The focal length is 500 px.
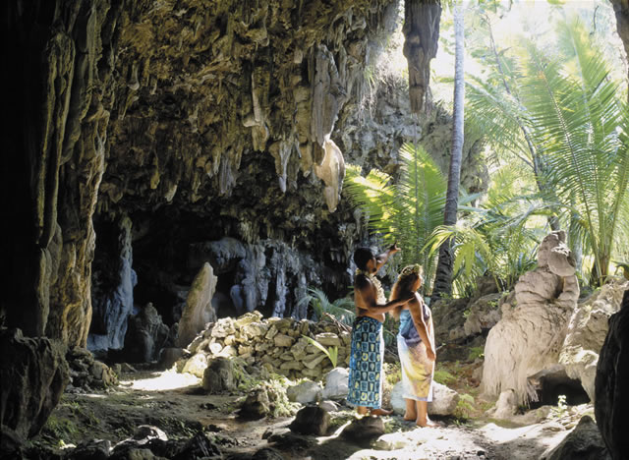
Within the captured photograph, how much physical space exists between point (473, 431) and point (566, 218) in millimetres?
5771

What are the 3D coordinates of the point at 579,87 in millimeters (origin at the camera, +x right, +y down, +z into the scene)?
(4350, -2333, 8195)

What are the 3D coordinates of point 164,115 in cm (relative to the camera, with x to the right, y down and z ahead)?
(-320, -244, 1065)

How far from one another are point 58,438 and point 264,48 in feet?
21.9

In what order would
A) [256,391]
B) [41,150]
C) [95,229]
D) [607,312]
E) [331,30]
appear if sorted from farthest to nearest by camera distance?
[95,229], [331,30], [256,391], [607,312], [41,150]

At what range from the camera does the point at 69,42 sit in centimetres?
465

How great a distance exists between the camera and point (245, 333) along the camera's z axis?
9.45 meters

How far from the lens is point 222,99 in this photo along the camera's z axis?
32.6 feet

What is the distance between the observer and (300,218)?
1722 cm

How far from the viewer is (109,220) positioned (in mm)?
15875

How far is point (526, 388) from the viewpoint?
18.3ft

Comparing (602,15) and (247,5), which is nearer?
(247,5)

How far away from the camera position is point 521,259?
8.83 metres

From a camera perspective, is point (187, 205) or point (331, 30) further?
point (187, 205)

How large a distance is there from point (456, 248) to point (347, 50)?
4616mm

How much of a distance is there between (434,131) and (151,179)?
9.97 meters

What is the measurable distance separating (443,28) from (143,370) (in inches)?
579

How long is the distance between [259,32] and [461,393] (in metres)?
5.95

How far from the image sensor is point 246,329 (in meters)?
9.47

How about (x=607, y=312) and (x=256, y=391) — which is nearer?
(x=607, y=312)

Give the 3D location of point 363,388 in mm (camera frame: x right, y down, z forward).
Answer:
(501, 1634, 5137)

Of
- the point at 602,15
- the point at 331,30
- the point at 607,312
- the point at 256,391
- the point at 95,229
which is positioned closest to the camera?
the point at 607,312

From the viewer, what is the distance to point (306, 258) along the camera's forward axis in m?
19.1
